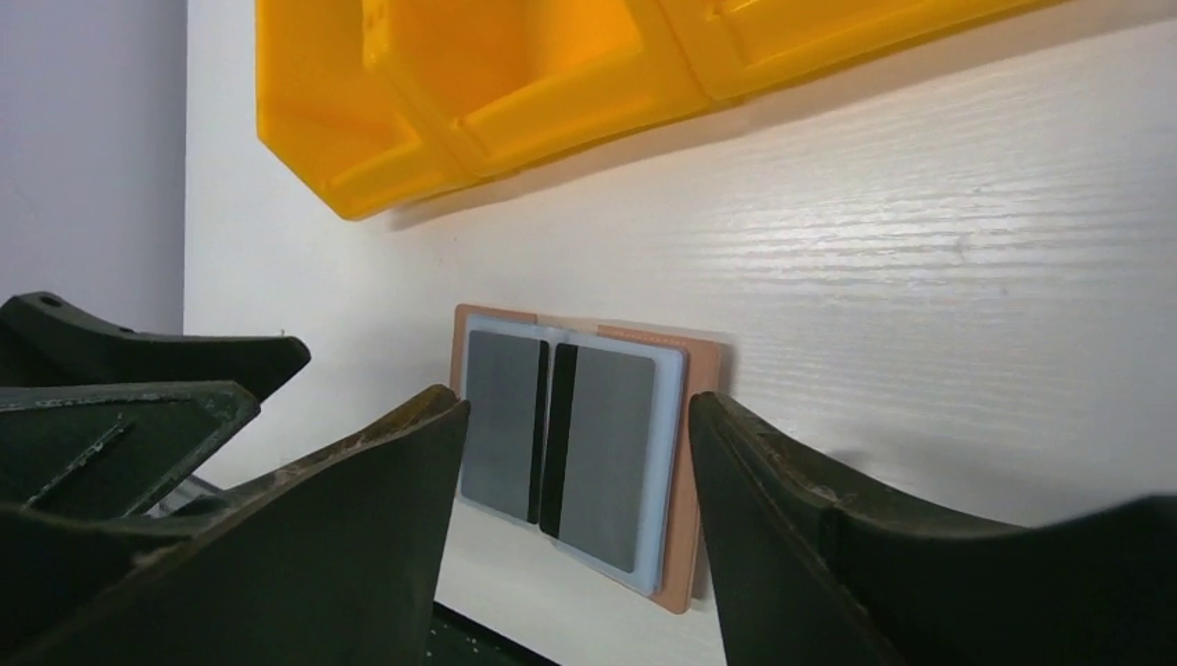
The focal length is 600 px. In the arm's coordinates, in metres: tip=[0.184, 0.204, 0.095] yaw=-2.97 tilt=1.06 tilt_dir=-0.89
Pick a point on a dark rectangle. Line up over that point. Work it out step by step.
Dark rectangle: pixel (504, 389)
Where the gripper would land: (741, 381)
Error right in the picture ≈ -0.115 m
Error up in the picture ≈ -0.009 m
Picture right, in the arm's axes = (cos(yaw), sin(yaw)) = (cos(-2.97), sin(-2.97)) = (-0.985, -0.171)
Picture up, in the arm's axes = (-sin(yaw), cos(yaw)) = (0.171, -0.985)
Move = error right × picture right + error up × picture up = -0.115 × (-0.985, -0.171) + (-0.009) × (0.171, -0.985) = (0.112, 0.029) m
Goal = tip + move = (0.184, 0.204) + (0.112, 0.029) = (0.296, 0.233) m
Distance to move = √(0.112² + 0.029²) = 0.116 m
Lined up before the move (within 0.02 m)? 0.116 ≥ 0.02, so no
